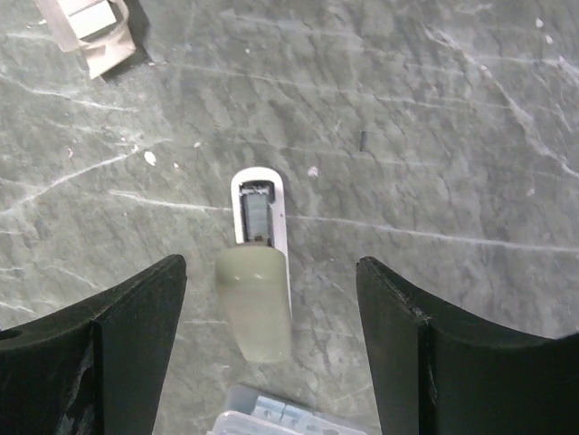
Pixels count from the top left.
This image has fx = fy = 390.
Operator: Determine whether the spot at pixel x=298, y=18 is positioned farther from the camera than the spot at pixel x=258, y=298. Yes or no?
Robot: yes
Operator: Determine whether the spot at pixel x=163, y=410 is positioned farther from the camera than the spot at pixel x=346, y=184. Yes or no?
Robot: yes
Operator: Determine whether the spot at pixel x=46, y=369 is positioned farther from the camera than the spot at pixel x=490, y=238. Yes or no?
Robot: no
